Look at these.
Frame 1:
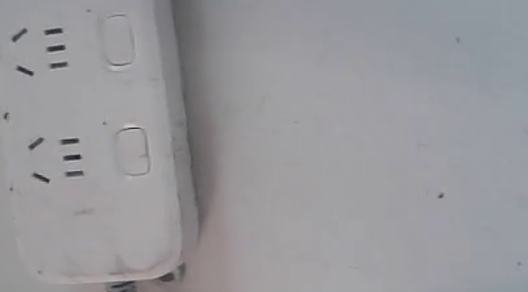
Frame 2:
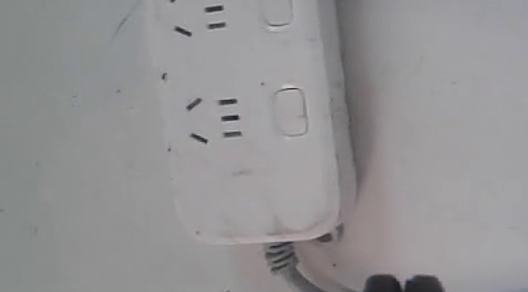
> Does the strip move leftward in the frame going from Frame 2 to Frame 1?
yes
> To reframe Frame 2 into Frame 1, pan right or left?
right
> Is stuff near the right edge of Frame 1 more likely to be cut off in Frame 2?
yes
